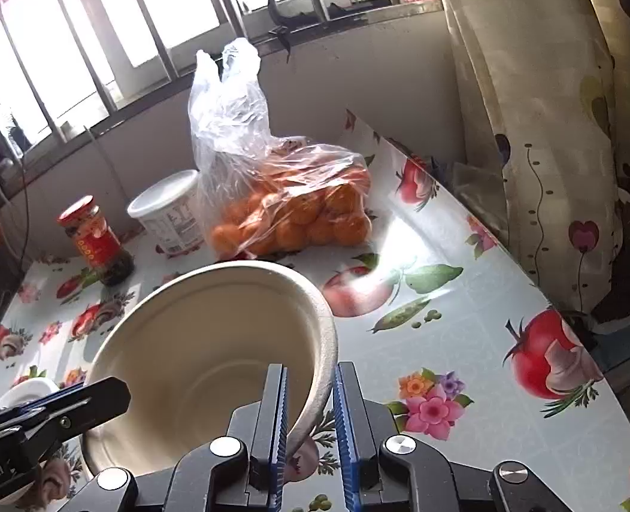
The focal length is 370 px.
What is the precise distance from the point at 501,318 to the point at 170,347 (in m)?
0.234

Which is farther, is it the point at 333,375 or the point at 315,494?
the point at 315,494

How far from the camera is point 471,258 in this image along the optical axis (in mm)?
307

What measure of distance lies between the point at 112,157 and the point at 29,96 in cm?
27.6

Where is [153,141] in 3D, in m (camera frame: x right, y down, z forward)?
(-0.303, -0.221, 0.624)

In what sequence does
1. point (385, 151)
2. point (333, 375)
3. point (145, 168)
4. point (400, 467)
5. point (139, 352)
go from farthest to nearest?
point (145, 168), point (385, 151), point (139, 352), point (333, 375), point (400, 467)

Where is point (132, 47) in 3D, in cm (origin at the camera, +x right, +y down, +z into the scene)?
(-36.2, -42.7, 58.9)

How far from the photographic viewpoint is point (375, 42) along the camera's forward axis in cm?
56.2

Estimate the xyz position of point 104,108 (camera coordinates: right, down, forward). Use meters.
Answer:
(-0.410, -0.298, 0.599)

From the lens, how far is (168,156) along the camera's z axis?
0.642m

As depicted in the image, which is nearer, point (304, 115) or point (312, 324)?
point (312, 324)

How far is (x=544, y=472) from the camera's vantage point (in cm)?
15.8

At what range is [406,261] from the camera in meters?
0.348

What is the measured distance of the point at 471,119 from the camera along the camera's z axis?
588 mm

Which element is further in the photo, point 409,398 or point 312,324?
point 409,398

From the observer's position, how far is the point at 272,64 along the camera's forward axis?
0.572m

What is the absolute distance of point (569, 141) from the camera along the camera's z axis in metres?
0.336

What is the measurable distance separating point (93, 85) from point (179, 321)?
0.619 m

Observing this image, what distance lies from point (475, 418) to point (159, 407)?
0.635ft

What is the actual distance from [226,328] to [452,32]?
0.586 meters

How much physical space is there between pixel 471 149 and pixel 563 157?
11.79 inches

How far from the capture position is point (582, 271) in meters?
0.380

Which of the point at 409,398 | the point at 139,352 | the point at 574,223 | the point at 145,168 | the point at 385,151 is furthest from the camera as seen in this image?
the point at 145,168
